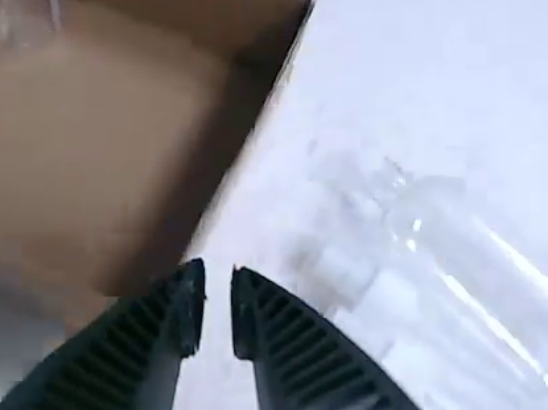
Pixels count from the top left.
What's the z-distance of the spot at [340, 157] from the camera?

Maybe 277 millimetres.

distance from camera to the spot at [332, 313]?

That's 236 millimetres.

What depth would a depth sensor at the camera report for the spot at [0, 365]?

Around 206 millimetres.

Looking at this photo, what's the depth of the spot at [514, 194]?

Estimated at 285 millimetres.

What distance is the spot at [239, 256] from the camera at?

243 millimetres or so.

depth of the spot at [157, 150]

I'd say 259 millimetres.

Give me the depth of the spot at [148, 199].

Roughly 247 millimetres from the viewpoint.

